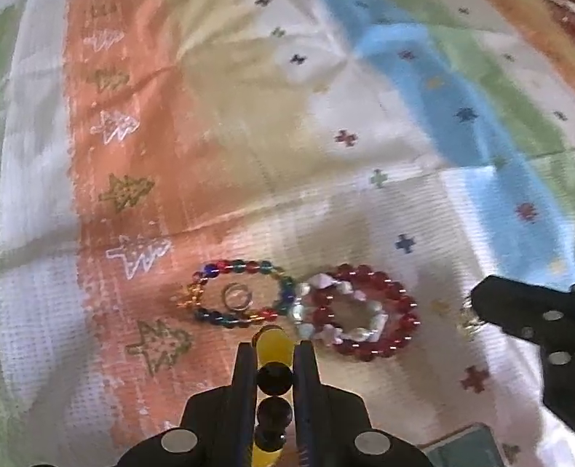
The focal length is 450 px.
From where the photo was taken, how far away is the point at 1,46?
39.3cm

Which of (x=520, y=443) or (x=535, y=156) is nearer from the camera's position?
(x=520, y=443)

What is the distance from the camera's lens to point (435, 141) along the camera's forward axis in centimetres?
40.0

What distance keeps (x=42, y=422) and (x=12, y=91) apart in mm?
311

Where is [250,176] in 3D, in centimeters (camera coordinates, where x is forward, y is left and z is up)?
(33.7, 2.8, 4.3)

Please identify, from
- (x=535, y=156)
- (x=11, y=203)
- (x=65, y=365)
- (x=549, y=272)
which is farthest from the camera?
(x=535, y=156)

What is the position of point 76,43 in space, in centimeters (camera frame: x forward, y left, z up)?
(40.4, 22.0, 20.3)

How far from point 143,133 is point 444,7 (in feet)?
1.602

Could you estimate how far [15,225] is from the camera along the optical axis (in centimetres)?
28.7

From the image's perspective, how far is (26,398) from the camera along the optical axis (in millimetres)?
224

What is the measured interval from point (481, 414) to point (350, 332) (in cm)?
10.8

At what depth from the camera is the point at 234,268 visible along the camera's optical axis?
0.989 feet

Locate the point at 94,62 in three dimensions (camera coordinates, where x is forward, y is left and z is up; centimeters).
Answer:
(39.2, 19.0, 17.2)

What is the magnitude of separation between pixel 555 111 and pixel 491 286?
1.428ft

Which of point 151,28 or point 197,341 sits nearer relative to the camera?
point 197,341

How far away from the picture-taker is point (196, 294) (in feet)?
0.945

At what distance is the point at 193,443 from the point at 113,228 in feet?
0.831

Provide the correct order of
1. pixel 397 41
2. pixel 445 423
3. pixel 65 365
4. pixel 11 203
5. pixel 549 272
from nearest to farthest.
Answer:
pixel 65 365
pixel 445 423
pixel 11 203
pixel 549 272
pixel 397 41

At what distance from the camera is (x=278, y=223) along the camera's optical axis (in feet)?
1.046

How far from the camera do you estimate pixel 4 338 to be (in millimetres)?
236

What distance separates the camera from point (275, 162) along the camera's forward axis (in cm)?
35.0

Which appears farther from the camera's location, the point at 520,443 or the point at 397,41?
the point at 397,41

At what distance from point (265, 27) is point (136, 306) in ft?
1.111
